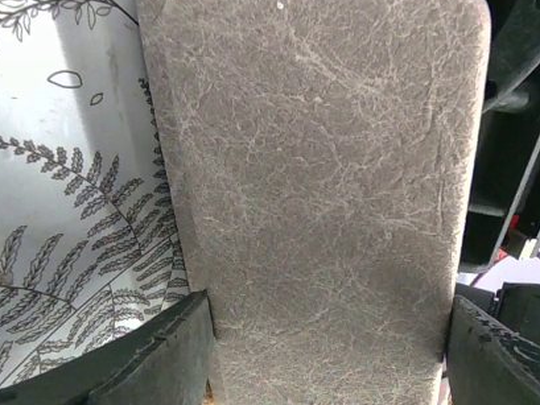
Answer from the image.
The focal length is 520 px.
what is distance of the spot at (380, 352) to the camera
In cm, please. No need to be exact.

That's 14 cm.

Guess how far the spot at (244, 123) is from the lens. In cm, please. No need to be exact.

12 cm.

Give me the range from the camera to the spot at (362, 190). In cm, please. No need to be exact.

12 cm or so.

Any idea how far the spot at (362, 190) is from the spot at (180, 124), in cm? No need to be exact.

Estimated: 4 cm.

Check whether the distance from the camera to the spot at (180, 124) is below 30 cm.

yes

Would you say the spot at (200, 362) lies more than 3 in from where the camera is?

yes

